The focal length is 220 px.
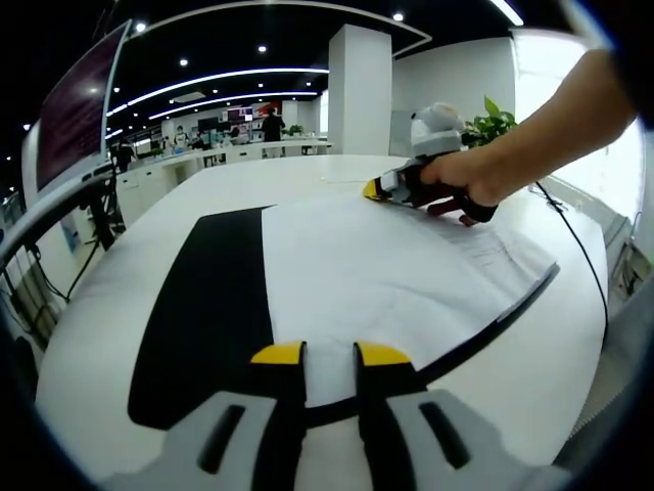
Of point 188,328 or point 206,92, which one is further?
point 206,92

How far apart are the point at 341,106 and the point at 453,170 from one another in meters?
2.798

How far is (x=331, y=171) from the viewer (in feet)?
2.031

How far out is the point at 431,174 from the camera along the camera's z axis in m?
0.234

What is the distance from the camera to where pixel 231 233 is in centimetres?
25.6

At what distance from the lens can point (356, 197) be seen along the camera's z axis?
13.96 inches

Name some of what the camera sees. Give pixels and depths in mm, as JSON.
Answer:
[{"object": "folder", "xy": [204, 307], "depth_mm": 146}]

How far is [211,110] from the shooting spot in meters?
4.987

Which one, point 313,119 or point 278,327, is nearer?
point 278,327

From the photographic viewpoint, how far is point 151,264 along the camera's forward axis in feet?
0.632

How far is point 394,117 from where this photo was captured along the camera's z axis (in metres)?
3.094

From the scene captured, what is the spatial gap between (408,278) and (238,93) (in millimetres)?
7067

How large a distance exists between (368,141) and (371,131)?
6.15 inches

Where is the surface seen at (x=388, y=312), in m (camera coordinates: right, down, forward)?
(0.042, 0.047, 0.142)

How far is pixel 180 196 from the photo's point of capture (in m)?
0.444

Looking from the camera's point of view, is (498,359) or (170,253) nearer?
(498,359)

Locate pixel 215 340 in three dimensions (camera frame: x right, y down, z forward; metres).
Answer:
(-0.077, 0.064, 0.121)

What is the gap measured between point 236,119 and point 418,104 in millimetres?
3756
